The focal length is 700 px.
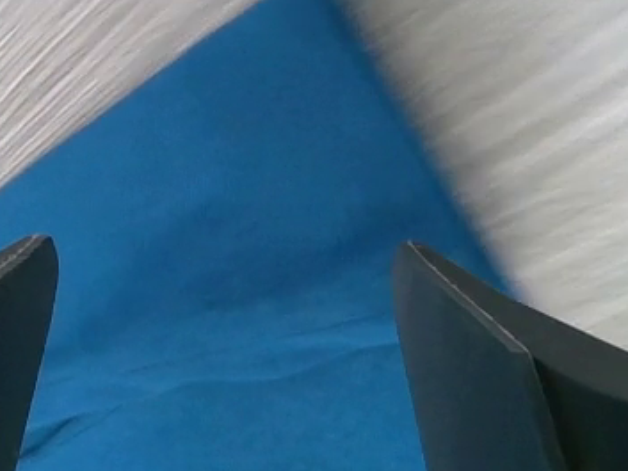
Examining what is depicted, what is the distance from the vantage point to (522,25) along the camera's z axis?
0.638ft

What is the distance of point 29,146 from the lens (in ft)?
0.835

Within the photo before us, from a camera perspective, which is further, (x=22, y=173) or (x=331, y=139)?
(x=22, y=173)

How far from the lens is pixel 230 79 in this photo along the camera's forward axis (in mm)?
221

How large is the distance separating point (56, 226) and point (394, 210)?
5.13 inches

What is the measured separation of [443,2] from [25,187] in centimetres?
16.8

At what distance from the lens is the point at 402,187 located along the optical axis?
21.8cm

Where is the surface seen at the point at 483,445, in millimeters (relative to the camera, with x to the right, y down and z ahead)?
(23, 29, 104)

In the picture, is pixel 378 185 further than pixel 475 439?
Yes

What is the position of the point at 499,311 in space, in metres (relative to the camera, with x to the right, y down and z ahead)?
(0.027, 0.011, 0.107)

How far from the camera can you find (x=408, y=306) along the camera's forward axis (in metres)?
0.143

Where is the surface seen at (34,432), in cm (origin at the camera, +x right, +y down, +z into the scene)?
(-12.2, 8.6, 30.0)

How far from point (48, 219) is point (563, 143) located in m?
0.183

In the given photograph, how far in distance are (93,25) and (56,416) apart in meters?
0.166

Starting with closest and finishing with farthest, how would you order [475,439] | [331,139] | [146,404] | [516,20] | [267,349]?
[475,439]
[516,20]
[331,139]
[267,349]
[146,404]

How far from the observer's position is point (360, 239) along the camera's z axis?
0.227 meters

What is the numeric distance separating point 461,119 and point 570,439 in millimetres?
141

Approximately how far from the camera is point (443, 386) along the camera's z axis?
12.0 cm

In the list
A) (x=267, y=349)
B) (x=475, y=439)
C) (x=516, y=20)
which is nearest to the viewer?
(x=475, y=439)

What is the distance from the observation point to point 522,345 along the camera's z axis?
9.4cm

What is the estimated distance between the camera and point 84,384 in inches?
11.09

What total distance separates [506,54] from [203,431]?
174 mm

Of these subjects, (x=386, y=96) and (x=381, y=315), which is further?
(x=381, y=315)
